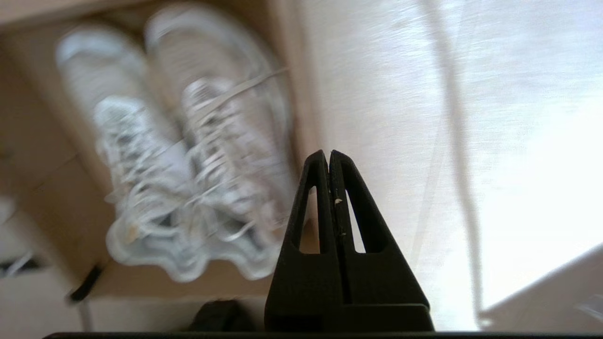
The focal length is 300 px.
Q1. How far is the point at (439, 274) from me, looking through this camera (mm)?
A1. Around 482 millimeters.

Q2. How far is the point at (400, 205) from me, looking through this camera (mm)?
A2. Around 417 millimeters.

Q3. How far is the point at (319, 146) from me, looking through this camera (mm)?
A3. Around 377 millimeters.

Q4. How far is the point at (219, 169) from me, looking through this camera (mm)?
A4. Around 292 millimeters.

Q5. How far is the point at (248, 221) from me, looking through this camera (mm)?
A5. Around 297 millimeters.

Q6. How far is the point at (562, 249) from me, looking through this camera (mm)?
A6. Around 434 millimeters.

